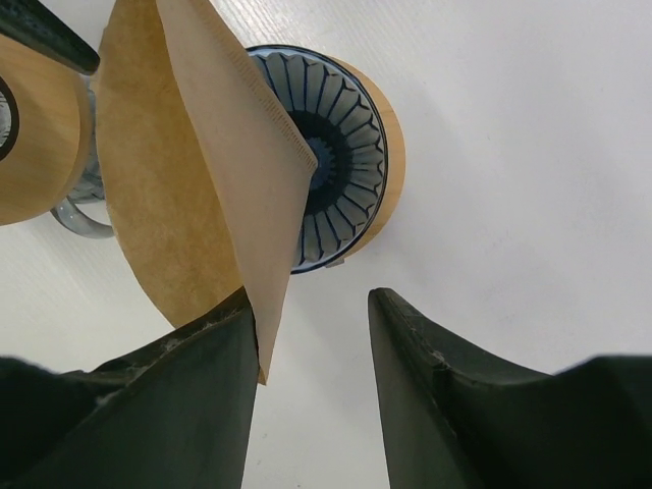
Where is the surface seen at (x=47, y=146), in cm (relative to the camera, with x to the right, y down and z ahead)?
(-14.6, -5.0, 20.9)

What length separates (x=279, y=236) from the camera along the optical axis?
15.5 cm

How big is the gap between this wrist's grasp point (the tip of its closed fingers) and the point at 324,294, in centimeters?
19.0

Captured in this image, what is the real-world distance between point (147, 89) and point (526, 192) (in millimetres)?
290

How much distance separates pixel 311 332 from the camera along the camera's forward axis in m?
0.345

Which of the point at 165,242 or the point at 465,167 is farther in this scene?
the point at 465,167

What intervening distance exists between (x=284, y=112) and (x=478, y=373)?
0.143 meters

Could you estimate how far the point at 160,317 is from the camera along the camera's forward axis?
34.3 cm

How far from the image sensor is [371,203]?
173 millimetres

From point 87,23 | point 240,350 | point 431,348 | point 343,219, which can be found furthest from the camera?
point 87,23

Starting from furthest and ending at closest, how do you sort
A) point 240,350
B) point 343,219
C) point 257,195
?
point 343,219 > point 257,195 > point 240,350

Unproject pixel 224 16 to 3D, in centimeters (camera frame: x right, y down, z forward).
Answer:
(-7.3, -16.5, 29.2)

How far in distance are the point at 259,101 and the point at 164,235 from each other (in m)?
0.066

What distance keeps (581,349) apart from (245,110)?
35.4 centimetres

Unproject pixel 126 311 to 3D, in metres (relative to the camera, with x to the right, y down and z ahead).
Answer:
(-0.169, 0.060, 0.342)

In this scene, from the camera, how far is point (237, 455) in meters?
0.105

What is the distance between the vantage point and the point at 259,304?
0.129 m

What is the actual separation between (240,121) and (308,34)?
0.189 meters

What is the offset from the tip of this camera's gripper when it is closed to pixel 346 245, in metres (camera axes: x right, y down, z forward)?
(0.013, -0.017, 0.023)

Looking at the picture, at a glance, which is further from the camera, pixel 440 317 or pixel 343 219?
pixel 440 317

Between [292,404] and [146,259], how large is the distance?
0.256m

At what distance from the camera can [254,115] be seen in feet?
0.510

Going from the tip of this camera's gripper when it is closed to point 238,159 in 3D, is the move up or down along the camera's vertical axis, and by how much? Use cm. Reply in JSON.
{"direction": "up", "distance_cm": 4.6}

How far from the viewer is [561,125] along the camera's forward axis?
308 mm

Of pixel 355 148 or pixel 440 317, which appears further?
pixel 440 317

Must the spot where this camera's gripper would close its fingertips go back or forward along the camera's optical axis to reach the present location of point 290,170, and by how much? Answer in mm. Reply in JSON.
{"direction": "forward", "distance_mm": 32}

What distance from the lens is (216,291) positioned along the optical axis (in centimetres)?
15.0
